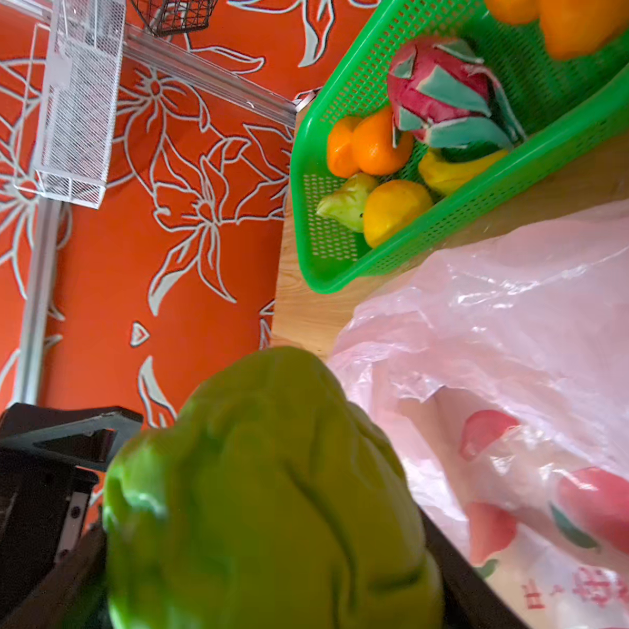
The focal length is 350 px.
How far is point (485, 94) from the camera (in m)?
0.32
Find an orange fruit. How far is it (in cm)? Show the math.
Pixel: (378, 156)
Edges: (361, 121), (399, 168)
Size in the image = sqrt((399 - 361)^2 + (168 - 121)^2) = 60 px
Physical size: about 7.2 cm
Depth = focal length * physical size / size in the image = 350 * 7.2 / 60 = 42.0 cm
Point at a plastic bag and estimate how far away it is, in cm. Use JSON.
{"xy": [561, 367], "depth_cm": 15.9}
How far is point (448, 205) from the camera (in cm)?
29.2
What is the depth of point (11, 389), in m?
0.57
